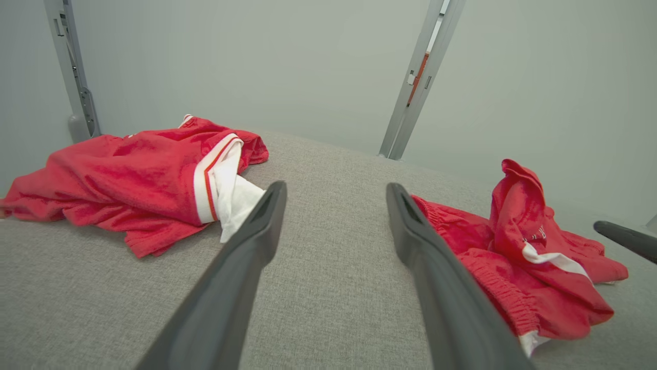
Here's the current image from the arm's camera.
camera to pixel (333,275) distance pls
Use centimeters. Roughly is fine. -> Close to 23 centimeters.
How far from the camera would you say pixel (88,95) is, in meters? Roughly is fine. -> Pixel (88,95) sits about 0.79 meters away.
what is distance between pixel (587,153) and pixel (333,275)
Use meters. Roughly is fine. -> Best guess: 0.95 meters.
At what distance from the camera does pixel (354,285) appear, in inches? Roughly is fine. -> Around 9 inches.
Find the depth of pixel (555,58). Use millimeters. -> Around 626 millimeters.
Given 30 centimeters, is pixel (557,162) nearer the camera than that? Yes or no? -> No.
